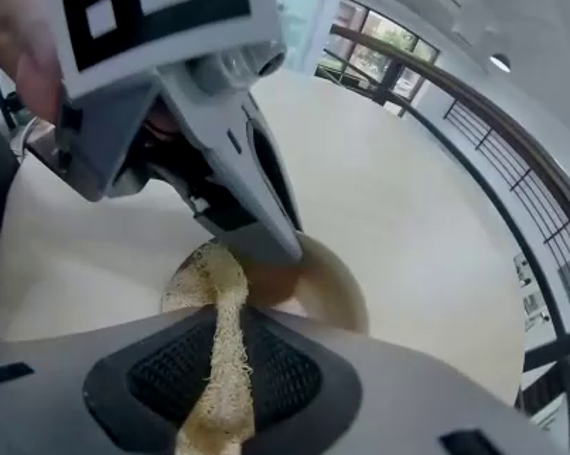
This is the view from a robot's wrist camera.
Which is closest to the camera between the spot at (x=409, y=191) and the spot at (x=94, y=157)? The closer one is the spot at (x=94, y=157).
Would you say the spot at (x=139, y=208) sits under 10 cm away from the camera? no
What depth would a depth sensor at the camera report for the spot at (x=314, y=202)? 26.5 cm, roughly.
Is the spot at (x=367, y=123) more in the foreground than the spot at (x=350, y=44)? yes
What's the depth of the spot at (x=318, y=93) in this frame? I'd say 55.9 cm.
